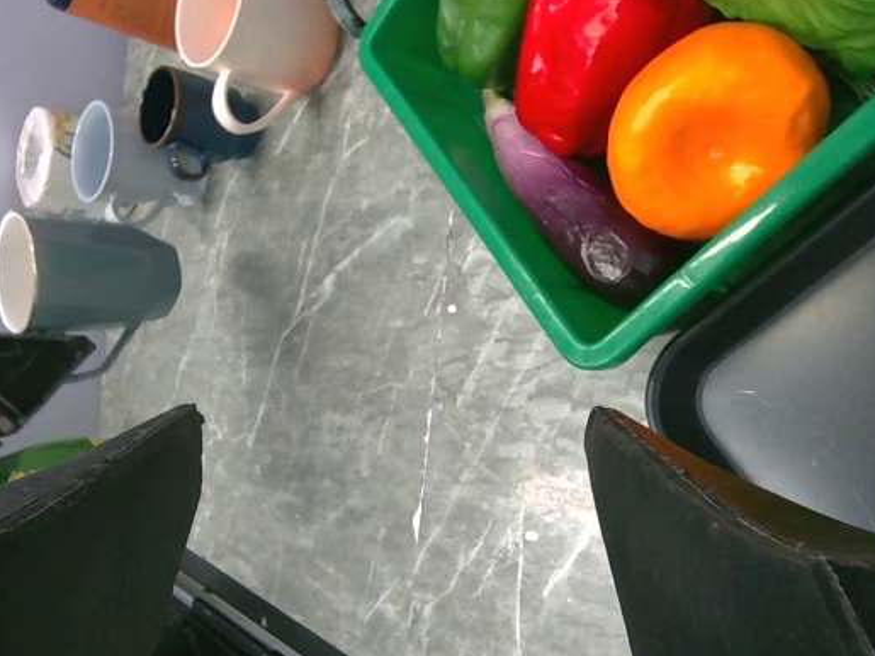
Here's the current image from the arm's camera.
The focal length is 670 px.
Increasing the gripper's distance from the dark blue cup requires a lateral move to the right.
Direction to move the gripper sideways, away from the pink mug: right.
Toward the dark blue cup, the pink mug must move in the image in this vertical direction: down.
